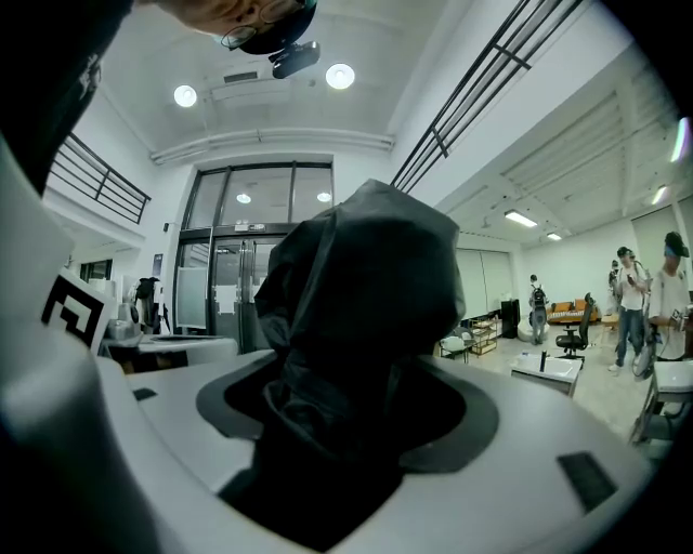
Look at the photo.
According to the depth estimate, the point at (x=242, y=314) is two hundred eighty-three centimetres from the camera.
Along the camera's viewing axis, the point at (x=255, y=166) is three hundred thirty-five centimetres out.
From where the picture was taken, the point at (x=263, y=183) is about three hundred thirty-five centimetres away.
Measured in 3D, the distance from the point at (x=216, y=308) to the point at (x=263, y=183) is two hundred ninety-eight centimetres.
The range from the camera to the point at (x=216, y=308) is two hundred seventy-six centimetres.
